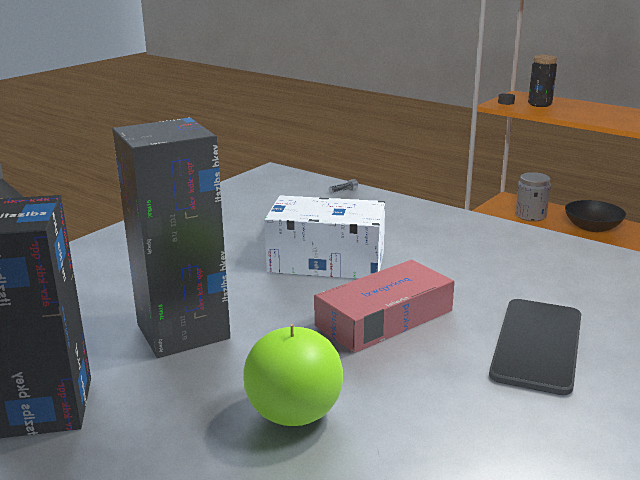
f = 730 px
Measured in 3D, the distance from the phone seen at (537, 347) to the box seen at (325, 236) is 25.6 cm.
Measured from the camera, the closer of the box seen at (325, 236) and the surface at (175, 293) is the surface at (175, 293).
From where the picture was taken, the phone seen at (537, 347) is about 67.8 cm away.
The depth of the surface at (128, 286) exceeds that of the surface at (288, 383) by 26.0 cm.
